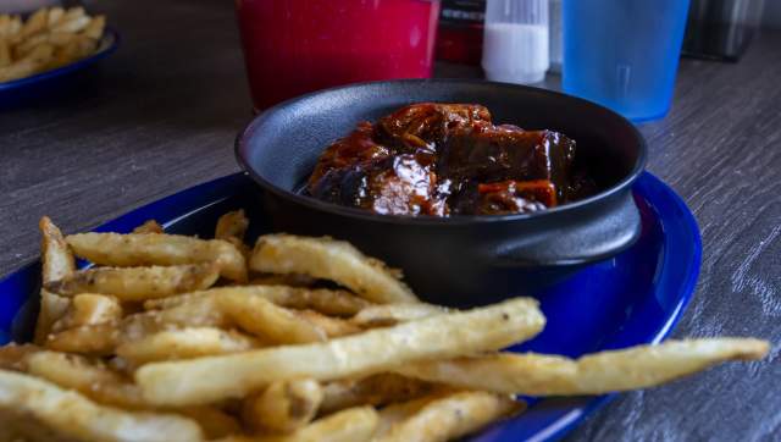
How far from the camera would you say the black bowl is? I need it in millimetres. Roughly is fine. Don't use digits.
three hundred seventy-nine millimetres
Camera-to-black bowl rim at <458, 217> range? I need it in millimetres. Roughly is fine. Don't use digits.
three hundred seventy-four millimetres
Please tell me the depth of the crispy french fry at <341, 353> as seen from the camera. I need it in millimetres. Roughly is fine. Don't use digits.
three hundred thirty-two millimetres
What distance is point <531, 259> from the camera at? I need it in millimetres. Roughly is fine. Don't use digits.
three hundred eighty-one millimetres
Let me know the depth of point <321, 326>. I need it in millimetres. Roughly is fine. Don't use digits.
three hundred forty-seven millimetres
is point <387, 192> further away than 800 millimetres from cam
Return a boolean.
false
